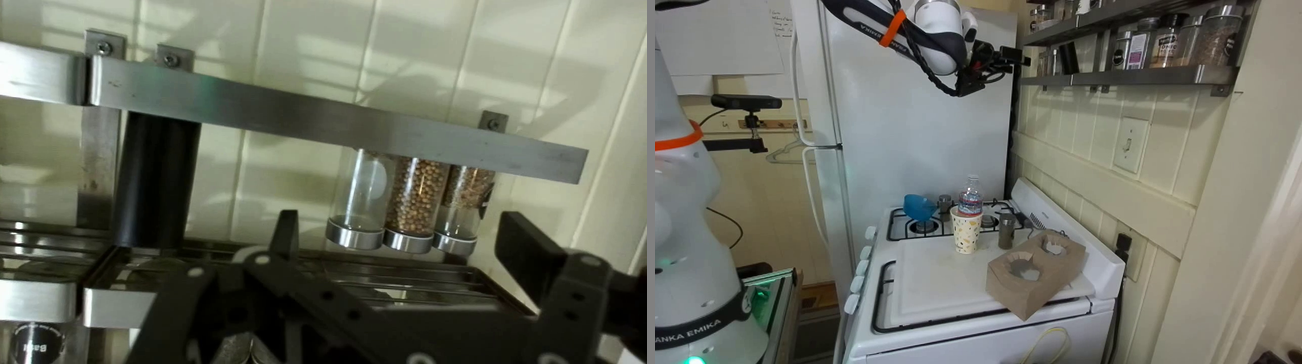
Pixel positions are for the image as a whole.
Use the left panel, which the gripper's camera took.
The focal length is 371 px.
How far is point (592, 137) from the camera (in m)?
0.362
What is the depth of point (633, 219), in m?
0.400
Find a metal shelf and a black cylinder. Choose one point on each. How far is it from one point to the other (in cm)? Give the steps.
Metal shelf: pixel (314, 116), depth ≈ 21.1 cm
Black cylinder: pixel (156, 177), depth ≈ 20.3 cm
Offset across the image ≈ 9.2 cm
Depth offset = 21.1 - 20.3 = 0.8 cm
Total distance = sqrt(offset across the image^2 + depth offset^2) = sqrt(9.2^2 + 0.8^2) = 9.2 cm
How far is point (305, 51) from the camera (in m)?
0.285
